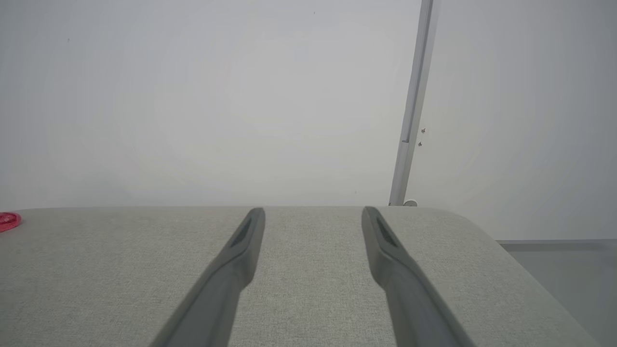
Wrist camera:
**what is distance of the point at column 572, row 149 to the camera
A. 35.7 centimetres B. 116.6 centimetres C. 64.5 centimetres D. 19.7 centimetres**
C. 64.5 centimetres

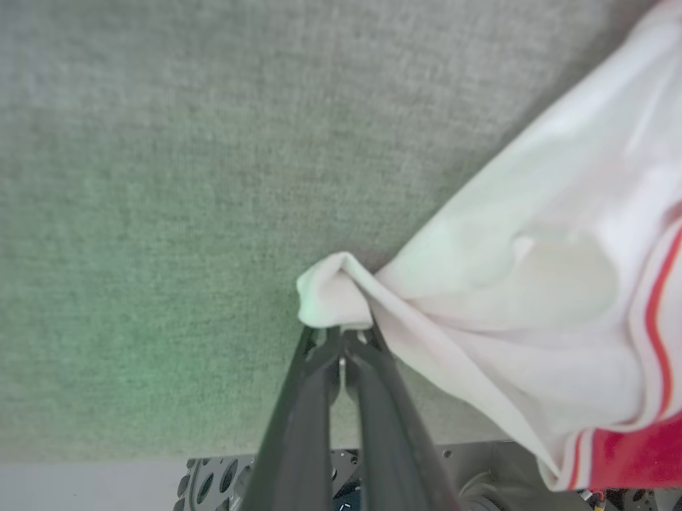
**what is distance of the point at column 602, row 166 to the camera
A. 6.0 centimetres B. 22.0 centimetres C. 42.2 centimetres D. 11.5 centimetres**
D. 11.5 centimetres

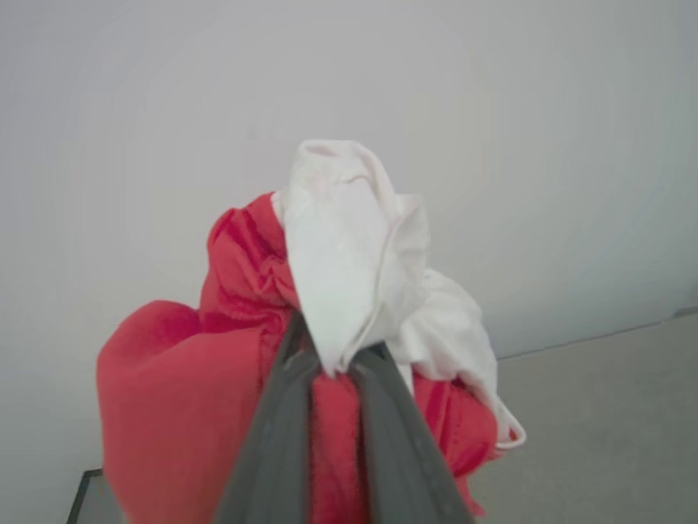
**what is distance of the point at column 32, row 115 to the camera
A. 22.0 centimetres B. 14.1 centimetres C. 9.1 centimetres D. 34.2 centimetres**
D. 34.2 centimetres

